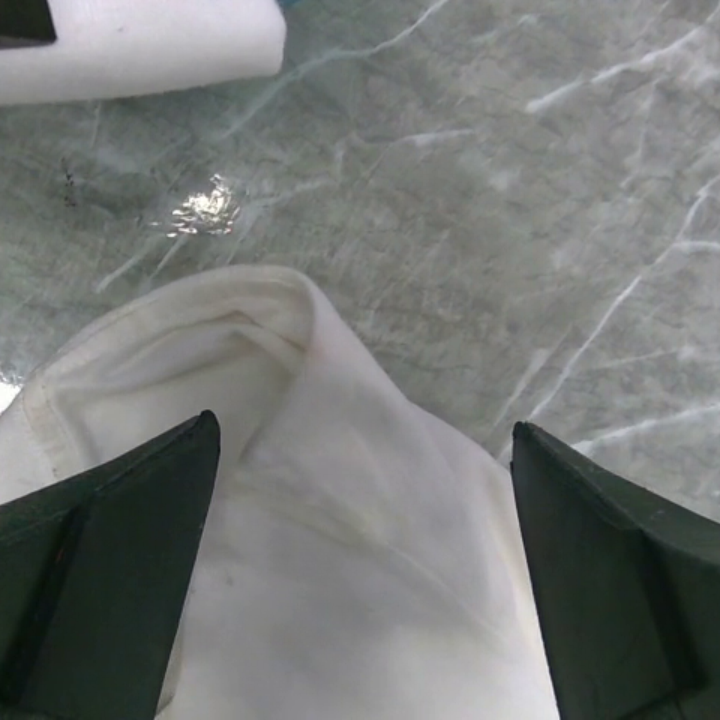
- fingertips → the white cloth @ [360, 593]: 73 mm.
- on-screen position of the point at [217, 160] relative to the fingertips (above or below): Above.
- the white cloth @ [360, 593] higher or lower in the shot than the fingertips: Lower.
